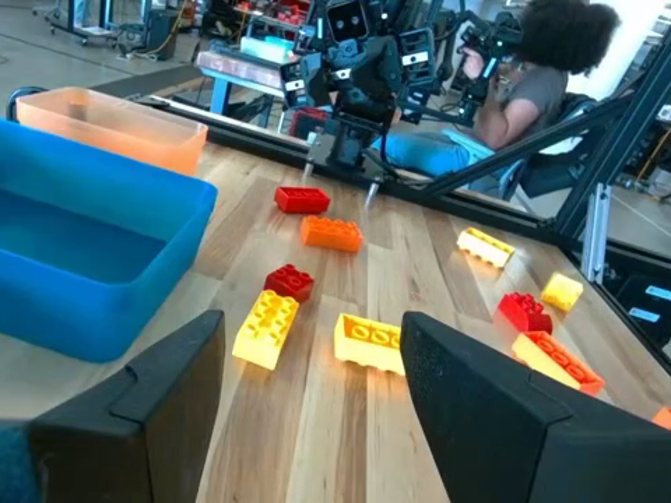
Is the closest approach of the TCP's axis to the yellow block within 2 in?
nope

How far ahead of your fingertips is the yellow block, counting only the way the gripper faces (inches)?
7.7 in

